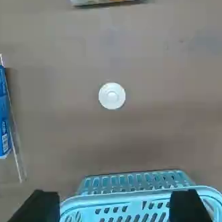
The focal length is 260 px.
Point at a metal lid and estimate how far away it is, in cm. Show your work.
Position in the image: (111, 95)
Endpoints: (98, 96), (125, 96)
Span in the image = 125 - 98 = 27 px
True span ~ 6.1 cm
Depth = focal length * true span / span in the image = 260 * 6.1 / 27 = 58.7 cm
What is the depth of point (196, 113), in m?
0.607
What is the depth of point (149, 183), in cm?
54.1
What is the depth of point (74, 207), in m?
0.431
